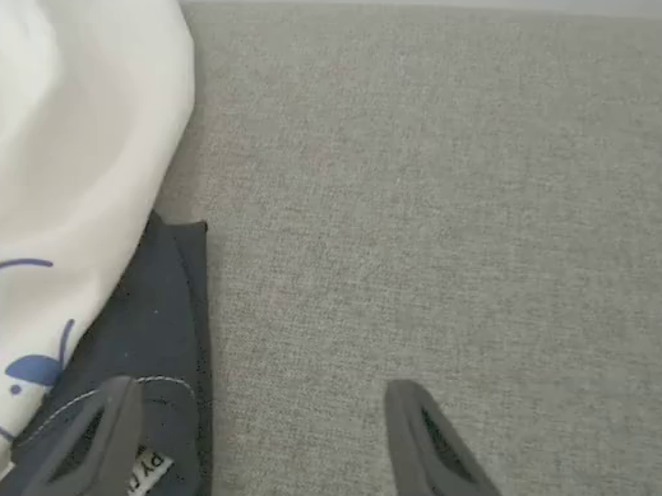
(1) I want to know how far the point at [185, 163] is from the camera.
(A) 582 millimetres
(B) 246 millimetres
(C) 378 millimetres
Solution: B
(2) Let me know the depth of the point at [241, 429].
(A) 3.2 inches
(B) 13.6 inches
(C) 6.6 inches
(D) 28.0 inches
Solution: C
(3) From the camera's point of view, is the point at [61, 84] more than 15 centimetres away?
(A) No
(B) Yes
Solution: B
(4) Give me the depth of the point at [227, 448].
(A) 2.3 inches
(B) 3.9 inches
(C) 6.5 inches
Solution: C
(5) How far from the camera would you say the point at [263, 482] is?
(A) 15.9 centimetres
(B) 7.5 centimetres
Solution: A
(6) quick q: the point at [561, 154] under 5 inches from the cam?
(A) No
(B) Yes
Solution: A
